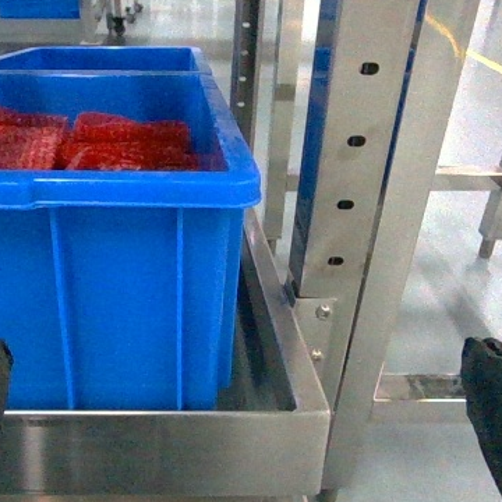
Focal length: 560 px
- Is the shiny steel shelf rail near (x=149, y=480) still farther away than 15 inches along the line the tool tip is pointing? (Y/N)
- N
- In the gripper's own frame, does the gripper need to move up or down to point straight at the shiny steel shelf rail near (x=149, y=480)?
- down
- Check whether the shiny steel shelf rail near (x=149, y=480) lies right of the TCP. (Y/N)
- N
